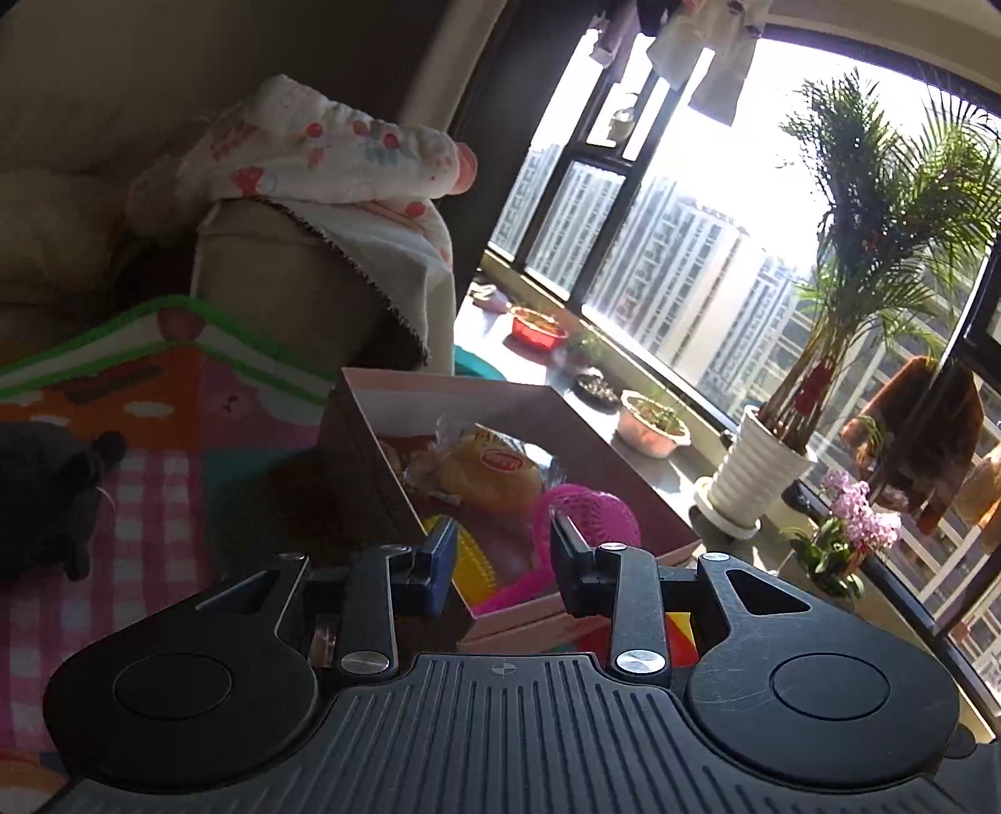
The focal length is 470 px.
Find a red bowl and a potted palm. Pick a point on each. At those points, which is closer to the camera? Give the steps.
Red bowl: at (540, 337), depth ≈ 244.7 cm
Potted palm: at (877, 255), depth ≈ 122.2 cm
Comparison: 122.2 < 244.7
Closer: potted palm
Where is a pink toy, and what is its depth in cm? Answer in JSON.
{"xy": [599, 515], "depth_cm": 26.7}
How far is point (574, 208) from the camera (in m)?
2.888
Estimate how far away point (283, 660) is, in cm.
5.7
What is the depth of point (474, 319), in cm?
249.4
